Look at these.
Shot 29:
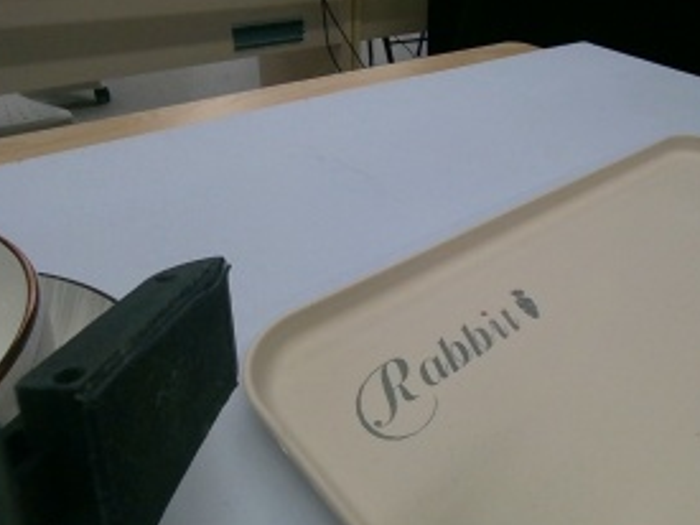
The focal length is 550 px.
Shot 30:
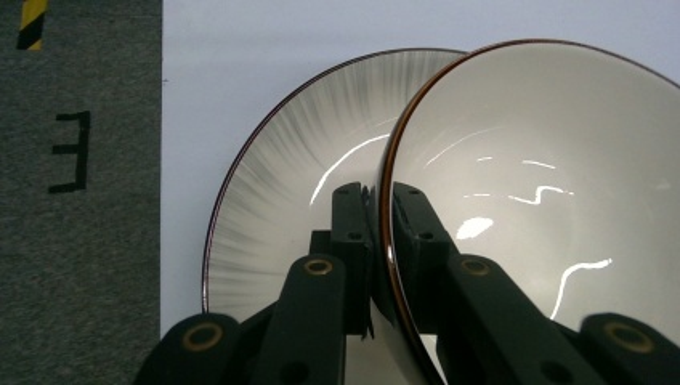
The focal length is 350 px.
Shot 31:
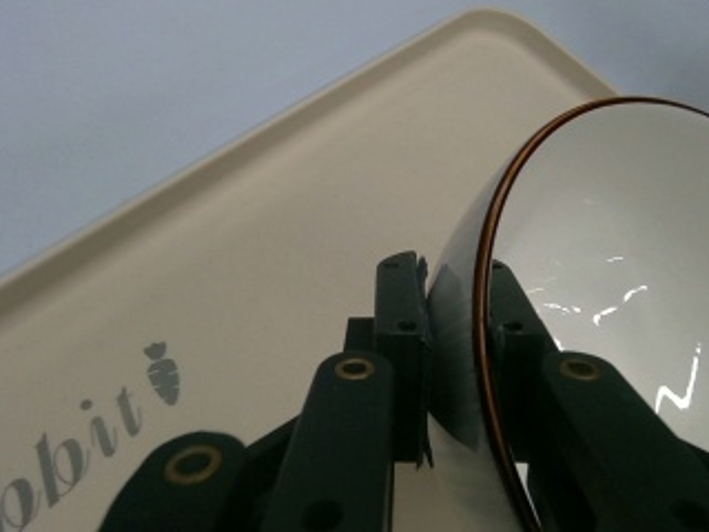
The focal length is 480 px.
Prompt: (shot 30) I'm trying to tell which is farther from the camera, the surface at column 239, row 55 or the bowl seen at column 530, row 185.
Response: the surface at column 239, row 55

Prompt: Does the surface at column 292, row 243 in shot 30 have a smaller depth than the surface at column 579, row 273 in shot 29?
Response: yes

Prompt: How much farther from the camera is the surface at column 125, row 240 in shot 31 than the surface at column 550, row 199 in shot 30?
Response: 3.4 centimetres

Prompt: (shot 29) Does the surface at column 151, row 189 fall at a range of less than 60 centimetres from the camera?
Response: yes

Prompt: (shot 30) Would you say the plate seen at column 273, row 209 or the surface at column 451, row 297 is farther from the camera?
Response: the plate seen at column 273, row 209

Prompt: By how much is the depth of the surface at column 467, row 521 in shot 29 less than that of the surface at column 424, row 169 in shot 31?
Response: 4.8 centimetres

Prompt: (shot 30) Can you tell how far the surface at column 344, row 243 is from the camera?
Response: approx. 7.7 centimetres

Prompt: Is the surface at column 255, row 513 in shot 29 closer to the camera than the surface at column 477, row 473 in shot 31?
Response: no

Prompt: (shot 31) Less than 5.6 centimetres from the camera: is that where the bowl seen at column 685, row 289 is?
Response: no

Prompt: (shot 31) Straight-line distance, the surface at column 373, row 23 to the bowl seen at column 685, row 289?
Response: approx. 20.2 centimetres

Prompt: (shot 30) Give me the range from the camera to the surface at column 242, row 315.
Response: approx. 11.2 centimetres

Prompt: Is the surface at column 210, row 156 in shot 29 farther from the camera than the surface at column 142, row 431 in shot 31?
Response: yes

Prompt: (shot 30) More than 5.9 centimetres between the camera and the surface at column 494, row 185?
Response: yes

